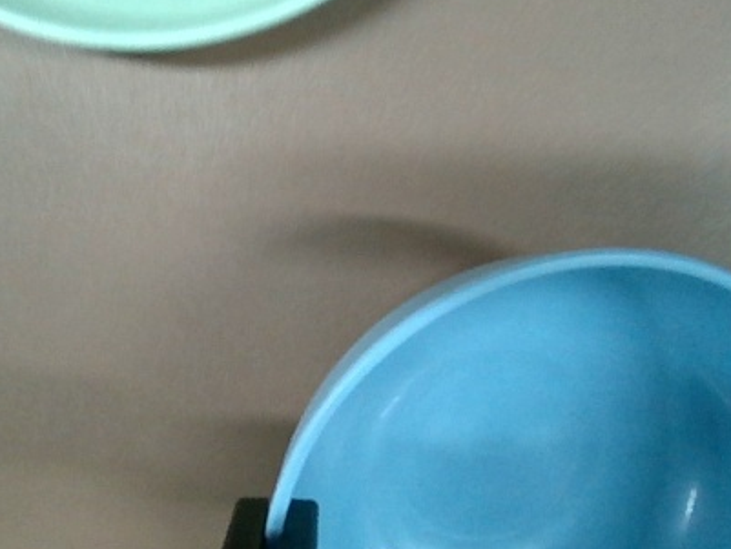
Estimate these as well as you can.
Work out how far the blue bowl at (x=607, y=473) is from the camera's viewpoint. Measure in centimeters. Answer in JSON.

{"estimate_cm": 19.7}

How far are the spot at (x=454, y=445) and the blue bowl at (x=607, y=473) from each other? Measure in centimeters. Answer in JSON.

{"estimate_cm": 4.3}

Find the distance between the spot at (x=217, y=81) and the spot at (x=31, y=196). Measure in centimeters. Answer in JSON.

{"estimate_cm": 6.6}

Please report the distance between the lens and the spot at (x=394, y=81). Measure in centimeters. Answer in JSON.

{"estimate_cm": 19.9}

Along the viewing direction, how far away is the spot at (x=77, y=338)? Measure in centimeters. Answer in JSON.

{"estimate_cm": 21.3}

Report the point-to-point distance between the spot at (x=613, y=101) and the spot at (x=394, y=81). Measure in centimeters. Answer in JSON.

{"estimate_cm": 6.0}

